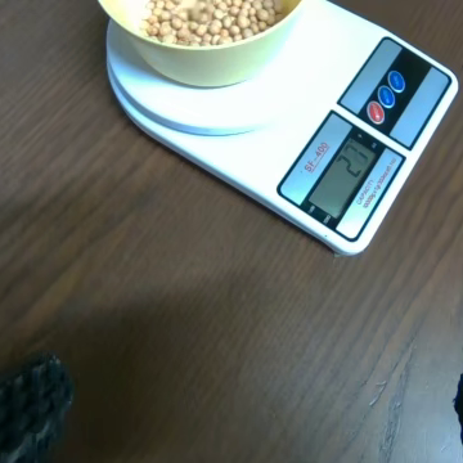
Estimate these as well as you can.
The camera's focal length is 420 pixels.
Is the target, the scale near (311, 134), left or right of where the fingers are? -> right
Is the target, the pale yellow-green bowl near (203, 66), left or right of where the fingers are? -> left
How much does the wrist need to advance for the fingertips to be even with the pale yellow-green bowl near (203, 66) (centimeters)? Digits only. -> 16.2
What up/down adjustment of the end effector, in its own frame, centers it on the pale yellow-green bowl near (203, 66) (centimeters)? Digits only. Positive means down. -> -5.4
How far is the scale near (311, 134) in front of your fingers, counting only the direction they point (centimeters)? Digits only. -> 18.4
